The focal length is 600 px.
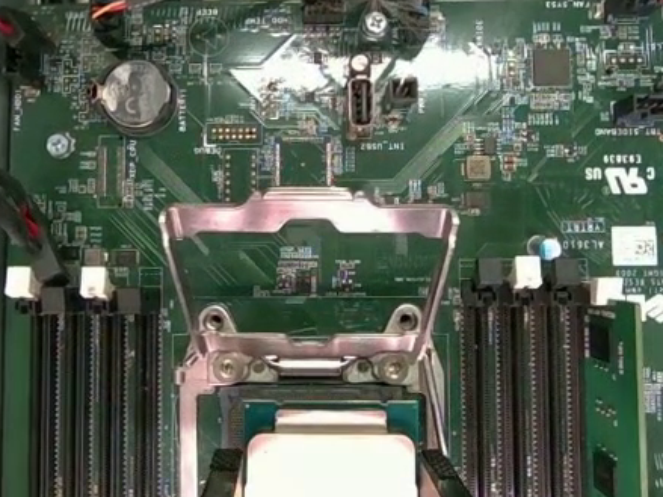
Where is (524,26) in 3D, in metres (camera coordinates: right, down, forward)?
(0.058, -0.067, 0.178)

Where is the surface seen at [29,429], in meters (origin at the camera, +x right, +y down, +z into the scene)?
(-0.087, 0.052, 0.170)

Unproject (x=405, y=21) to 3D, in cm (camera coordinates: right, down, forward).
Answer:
(2.2, -6.7, 17.5)

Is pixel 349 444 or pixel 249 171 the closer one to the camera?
pixel 349 444

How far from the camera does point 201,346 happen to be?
16.8cm

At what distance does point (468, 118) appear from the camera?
0.581ft

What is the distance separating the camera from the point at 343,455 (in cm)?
14.6

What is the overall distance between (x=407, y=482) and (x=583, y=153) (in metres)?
0.106

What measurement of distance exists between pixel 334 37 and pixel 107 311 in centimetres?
10.4

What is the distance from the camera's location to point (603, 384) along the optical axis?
161 mm

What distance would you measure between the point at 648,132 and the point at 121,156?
15.7 cm

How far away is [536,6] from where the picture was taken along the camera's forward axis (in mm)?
178

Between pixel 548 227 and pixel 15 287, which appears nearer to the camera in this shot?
pixel 15 287

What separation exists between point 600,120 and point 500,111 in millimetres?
30

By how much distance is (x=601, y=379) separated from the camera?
162 mm

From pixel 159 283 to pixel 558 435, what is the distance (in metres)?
0.122

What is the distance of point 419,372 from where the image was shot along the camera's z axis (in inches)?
6.86

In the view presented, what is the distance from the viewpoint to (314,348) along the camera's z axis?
0.543ft

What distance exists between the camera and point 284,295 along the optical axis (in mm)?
175

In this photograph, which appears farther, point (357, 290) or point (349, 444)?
point (357, 290)

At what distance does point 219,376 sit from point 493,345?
0.077m
